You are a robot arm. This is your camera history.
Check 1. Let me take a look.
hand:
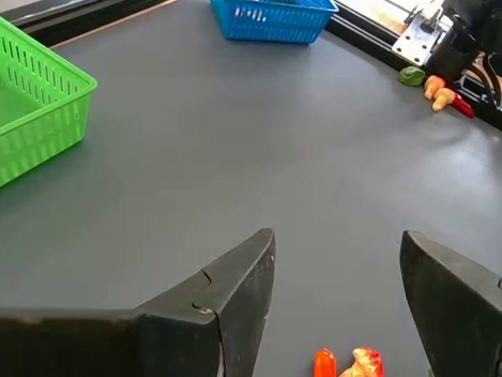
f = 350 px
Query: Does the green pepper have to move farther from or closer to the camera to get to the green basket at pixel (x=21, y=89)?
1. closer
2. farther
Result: 1.
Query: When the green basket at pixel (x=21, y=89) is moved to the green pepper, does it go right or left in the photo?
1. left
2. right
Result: 2.
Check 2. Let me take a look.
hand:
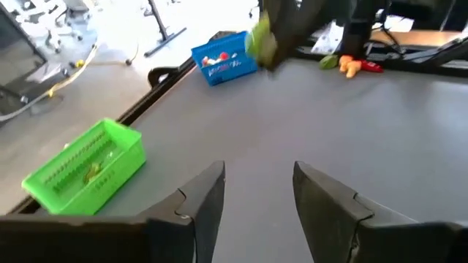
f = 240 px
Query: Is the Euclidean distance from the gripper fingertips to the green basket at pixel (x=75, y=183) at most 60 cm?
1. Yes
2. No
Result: 1.
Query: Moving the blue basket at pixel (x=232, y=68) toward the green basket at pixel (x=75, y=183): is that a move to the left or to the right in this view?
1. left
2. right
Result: 1.
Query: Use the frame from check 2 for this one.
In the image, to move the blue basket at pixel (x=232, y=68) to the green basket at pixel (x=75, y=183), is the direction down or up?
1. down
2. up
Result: 1.
